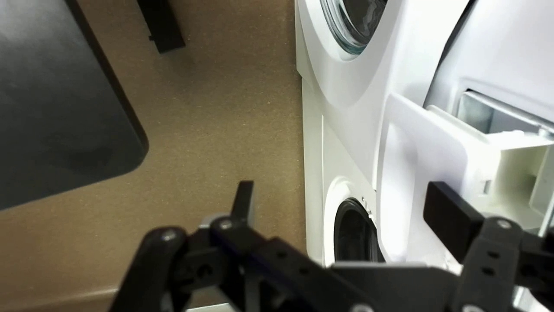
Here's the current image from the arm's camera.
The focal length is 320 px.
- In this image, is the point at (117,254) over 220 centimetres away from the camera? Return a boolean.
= false
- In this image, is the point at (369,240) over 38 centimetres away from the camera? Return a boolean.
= true
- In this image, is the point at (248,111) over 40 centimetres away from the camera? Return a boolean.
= true
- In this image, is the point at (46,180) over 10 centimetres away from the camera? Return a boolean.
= true
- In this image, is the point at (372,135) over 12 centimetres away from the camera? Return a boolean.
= true
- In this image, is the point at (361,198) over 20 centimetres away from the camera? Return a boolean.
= true
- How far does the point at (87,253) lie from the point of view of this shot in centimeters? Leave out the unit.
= 108.3
